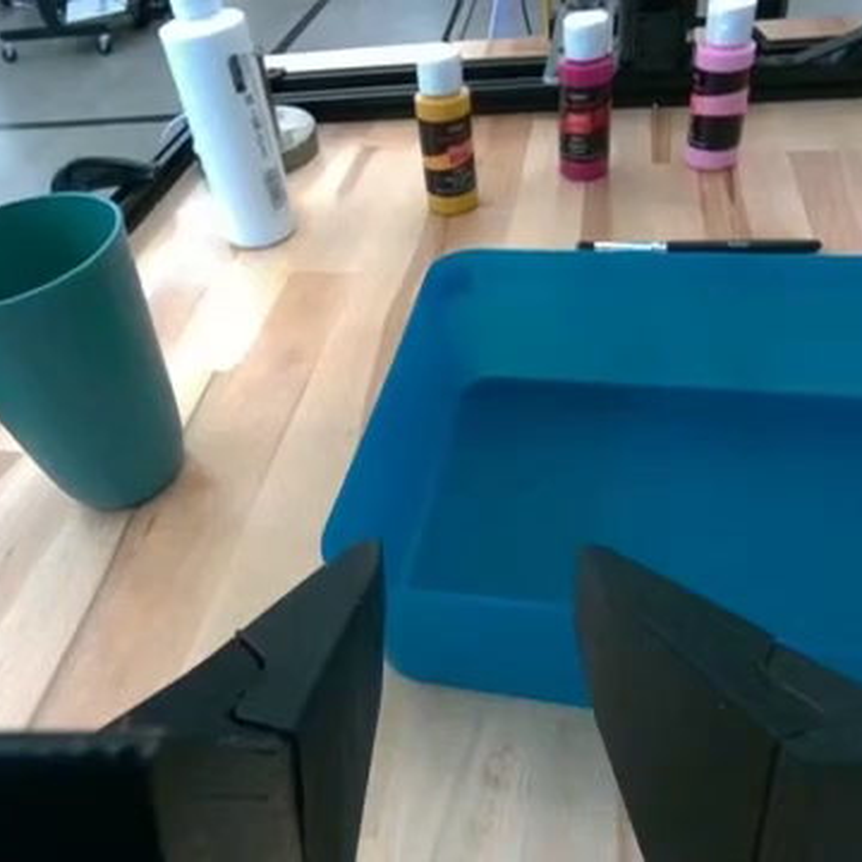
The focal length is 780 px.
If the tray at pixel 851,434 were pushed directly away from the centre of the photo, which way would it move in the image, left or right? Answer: Right.
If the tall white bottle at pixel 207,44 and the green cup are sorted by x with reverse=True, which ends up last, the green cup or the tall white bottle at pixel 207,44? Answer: The green cup.
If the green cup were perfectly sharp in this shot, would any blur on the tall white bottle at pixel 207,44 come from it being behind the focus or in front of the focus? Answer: Behind the focus.
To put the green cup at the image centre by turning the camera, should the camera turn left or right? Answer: Left.
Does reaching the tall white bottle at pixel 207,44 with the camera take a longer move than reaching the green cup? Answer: Yes.
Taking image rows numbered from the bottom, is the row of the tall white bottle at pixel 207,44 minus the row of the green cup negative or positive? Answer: Positive.
